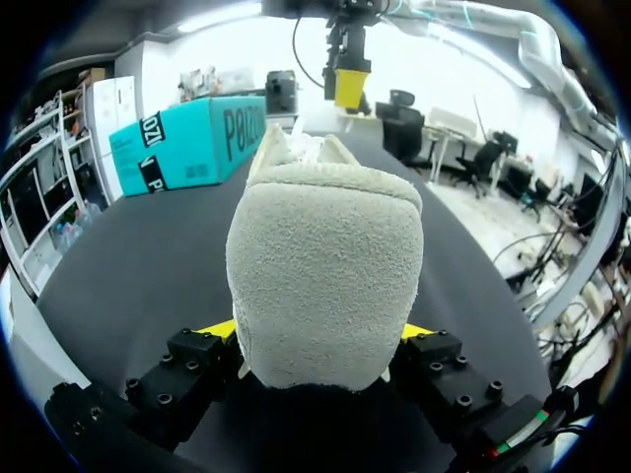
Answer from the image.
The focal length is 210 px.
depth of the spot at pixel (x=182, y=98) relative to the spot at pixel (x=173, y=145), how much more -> ~192.6 centimeters
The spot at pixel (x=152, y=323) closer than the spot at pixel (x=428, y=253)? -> yes
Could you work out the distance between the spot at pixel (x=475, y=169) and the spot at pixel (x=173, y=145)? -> ~328.3 centimeters
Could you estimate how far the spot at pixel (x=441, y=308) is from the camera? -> ~14.5 centimeters
